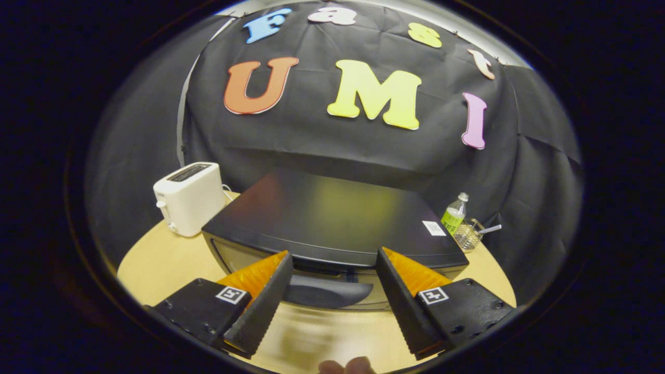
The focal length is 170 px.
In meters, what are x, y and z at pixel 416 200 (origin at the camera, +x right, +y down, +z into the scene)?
(0.146, 0.023, 0.285)

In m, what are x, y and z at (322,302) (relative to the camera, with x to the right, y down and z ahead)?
(-0.012, 0.106, 0.105)

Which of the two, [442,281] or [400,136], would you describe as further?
[400,136]

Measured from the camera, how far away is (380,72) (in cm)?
48.7

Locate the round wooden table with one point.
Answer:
(155, 259)

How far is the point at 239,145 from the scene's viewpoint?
549 mm

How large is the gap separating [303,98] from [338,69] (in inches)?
8.02

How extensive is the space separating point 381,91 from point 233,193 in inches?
27.63

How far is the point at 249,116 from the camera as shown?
0.510m

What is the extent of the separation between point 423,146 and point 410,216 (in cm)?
47.7

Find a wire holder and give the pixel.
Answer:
(467, 236)

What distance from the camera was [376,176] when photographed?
0.603 m

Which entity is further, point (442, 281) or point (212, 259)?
point (212, 259)

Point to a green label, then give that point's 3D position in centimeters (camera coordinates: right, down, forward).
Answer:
(454, 216), at (30.7, 8.0, 35.4)

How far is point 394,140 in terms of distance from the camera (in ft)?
1.858

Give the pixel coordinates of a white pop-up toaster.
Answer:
(190, 197)

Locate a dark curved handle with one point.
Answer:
[324, 292]

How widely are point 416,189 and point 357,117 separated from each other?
39.5 cm

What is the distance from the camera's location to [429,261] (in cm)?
13.9

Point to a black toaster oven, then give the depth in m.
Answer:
(333, 218), 0.197 m

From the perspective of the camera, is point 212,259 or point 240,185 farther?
point 240,185

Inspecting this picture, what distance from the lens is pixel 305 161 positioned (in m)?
0.581

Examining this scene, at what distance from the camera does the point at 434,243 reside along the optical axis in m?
0.168
